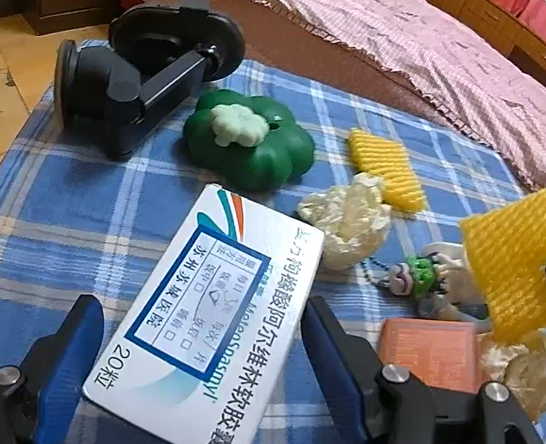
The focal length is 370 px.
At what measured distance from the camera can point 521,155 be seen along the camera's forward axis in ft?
2.364

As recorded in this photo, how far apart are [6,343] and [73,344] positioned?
86 mm

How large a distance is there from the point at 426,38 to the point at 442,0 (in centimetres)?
204.8

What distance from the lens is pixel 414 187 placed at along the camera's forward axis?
290 millimetres

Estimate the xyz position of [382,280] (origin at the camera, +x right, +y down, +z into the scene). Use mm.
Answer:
(71, 37, 229)

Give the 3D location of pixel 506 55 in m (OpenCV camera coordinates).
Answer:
(1.956, -1.271, 2.324)

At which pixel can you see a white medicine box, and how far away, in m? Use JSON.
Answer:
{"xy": [203, 335], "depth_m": 0.102}

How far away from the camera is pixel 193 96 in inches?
11.41

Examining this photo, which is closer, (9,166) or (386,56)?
(9,166)

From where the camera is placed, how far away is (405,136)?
38.0cm

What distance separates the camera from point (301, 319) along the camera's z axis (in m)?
0.119

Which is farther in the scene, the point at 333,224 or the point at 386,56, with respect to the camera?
the point at 386,56

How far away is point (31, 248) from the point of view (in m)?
0.162

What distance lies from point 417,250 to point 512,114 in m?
0.829

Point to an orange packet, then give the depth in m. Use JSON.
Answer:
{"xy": [429, 352], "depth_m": 0.148}

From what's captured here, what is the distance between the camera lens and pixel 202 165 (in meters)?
0.240

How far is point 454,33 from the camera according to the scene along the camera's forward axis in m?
1.385

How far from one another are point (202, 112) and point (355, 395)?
7.99 inches

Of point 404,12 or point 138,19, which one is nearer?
point 138,19
